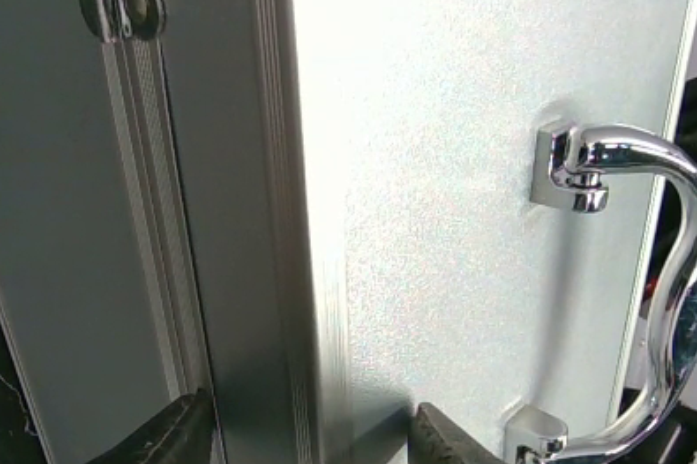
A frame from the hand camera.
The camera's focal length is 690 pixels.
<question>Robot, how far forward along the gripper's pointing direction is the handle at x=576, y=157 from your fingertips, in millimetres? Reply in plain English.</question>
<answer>The forward offset of the handle at x=576, y=157 from the gripper's fingertips along the approach axis is 40 millimetres.</answer>
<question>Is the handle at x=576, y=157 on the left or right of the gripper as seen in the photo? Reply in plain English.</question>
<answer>Horizontally, the handle at x=576, y=157 is offset from the gripper to the right.</answer>
